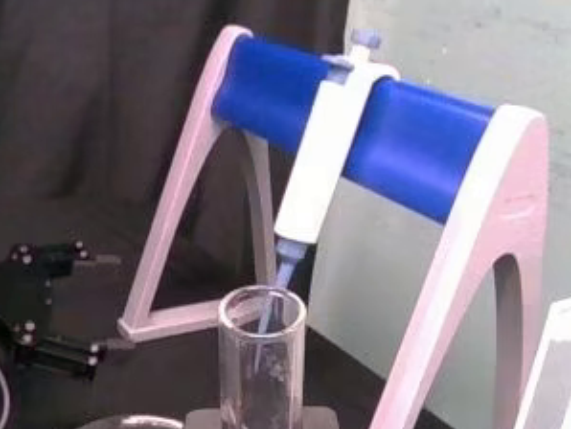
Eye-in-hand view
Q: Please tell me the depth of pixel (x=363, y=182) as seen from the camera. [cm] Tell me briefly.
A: 48.8cm, roughly.
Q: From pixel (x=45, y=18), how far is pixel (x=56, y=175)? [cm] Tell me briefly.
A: About 20.2cm.
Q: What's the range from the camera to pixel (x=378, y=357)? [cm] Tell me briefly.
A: Somewhere near 109.7cm.
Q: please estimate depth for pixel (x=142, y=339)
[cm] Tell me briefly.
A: It's about 66.3cm away.
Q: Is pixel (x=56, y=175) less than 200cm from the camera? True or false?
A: true
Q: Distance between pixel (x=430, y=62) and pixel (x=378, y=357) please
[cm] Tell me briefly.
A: ~42.0cm
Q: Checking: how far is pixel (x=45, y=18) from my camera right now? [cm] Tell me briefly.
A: The camera is 85.4cm from pixel (x=45, y=18).
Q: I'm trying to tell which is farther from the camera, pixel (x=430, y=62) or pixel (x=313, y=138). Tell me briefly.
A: Pixel (x=430, y=62), it's more distant.
